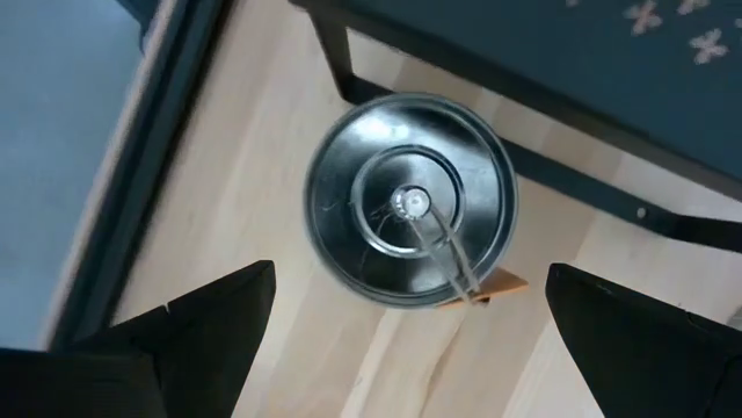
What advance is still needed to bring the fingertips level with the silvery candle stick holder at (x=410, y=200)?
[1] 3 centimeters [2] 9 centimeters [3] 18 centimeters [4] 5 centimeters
1
